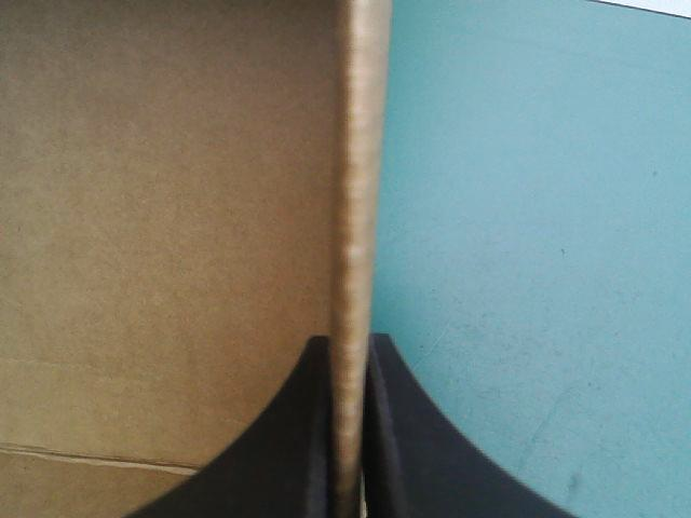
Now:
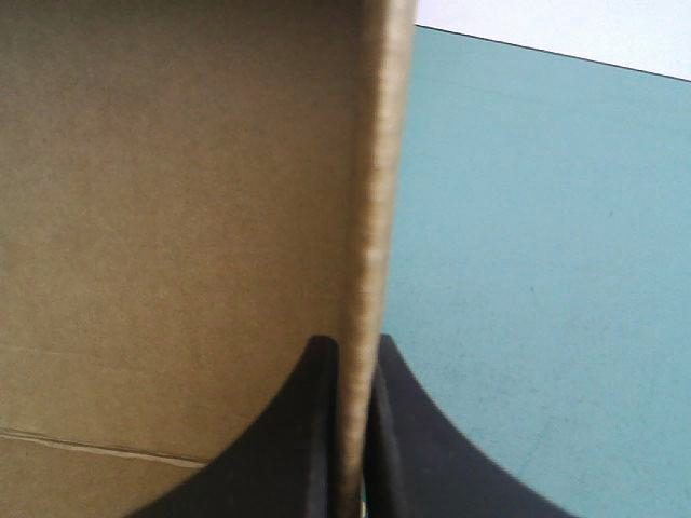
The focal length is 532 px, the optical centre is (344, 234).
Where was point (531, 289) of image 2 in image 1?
[561, 250]
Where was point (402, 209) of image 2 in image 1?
[429, 166]
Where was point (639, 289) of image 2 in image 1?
[681, 253]
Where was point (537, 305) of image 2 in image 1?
[566, 267]
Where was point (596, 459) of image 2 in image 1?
[619, 425]
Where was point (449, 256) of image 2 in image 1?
[476, 214]
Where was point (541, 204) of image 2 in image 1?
[578, 161]
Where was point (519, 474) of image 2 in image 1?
[536, 435]
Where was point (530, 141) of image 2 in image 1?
[571, 95]
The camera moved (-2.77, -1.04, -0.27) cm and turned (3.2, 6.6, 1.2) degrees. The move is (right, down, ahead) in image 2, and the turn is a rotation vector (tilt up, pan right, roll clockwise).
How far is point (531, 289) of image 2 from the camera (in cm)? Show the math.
Match in image 1: (561, 250)
Lens distortion: small
With the camera's turn undone = (561, 250) rotated by (-3.2, -6.6, -1.2) degrees = (494, 275)
Parallax in x = 494 - 531 = -37 px
Pixels from centre = 494 - 344 = 150 px
Depth = (focal length * move right - pixels from centre * move ahead) / parallax = (532 * (-2.77) - 150 * (-0.27)) / (-37) = (-1473.64 - (-40.5)) / (-37) = -1433.14 / (-37) = 38.7 cm
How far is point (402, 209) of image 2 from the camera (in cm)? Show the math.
Match in image 1: (429, 166)
Lens distortion: small
With the camera's turn undone = (429, 166) rotated by (-3.2, -6.6, -1.2) degrees = (366, 196)
Parallax in x = 366 - 402 = -36 px
Pixels from centre = 366 - 344 = 22 px
Depth = (focal length * move right - pixels from centre * move ahead) / parallax = (532 * (-2.77) - 22 * (-0.27)) / (-36) = (-1473.64 - (-5.94)) / (-36) = -1467.7 / (-36) = 40.8 cm
